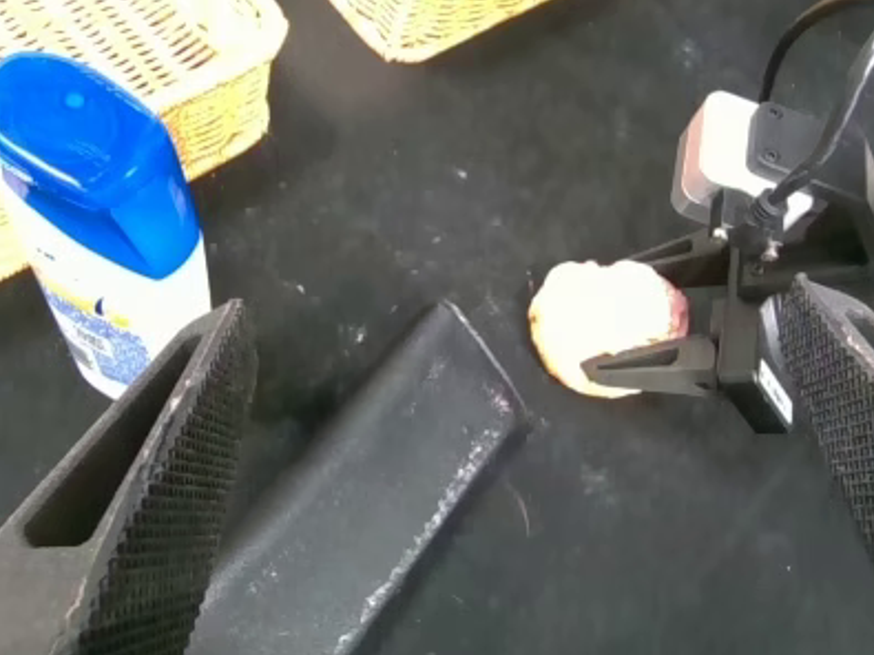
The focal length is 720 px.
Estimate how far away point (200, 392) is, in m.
0.10
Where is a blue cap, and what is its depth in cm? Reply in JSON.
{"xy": [78, 140], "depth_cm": 16.4}
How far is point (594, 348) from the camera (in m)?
0.35
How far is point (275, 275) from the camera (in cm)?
34.3
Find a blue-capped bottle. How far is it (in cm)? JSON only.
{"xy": [98, 198], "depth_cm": 16.5}
